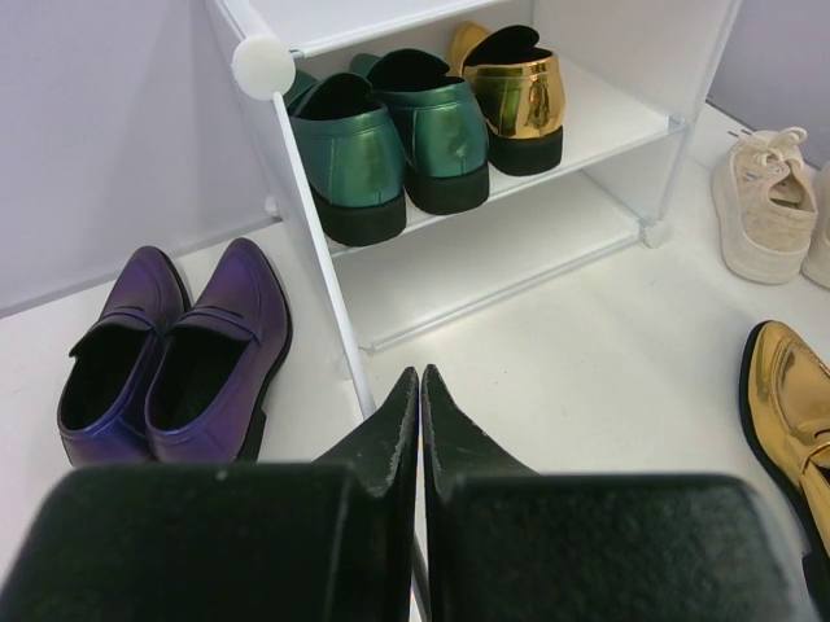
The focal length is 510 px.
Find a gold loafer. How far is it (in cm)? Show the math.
Position in the image: (514, 78)
Edge pixels: (491, 32), (550, 169)
Span in the image = sqrt((550 - 491)^2 + (169 - 32)^2) = 149 px
Real span: about 14.3 cm
Distance = focal length * real span / span in the image = 510 * 14.3 / 149 = 48.9 cm
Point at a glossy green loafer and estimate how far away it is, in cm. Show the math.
Position in the image: (433, 106)
Edge pixels: (398, 51), (470, 209)
Span in the image = sqrt((470 - 398)^2 + (209 - 51)^2) = 174 px
Real span: about 15.5 cm
Distance = focal length * real span / span in the image = 510 * 15.5 / 174 = 45.4 cm
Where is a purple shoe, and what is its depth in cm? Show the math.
Position in the image: (228, 346)
Edge pixels: (170, 340), (276, 371)
Span in the image = sqrt((276 - 170)^2 + (371 - 340)^2) = 110 px
Real span: about 10.4 cm
Distance = focal length * real span / span in the image = 510 * 10.4 / 110 = 48.2 cm
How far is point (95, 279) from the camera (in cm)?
66.3
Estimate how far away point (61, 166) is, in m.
0.560
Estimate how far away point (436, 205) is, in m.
0.462
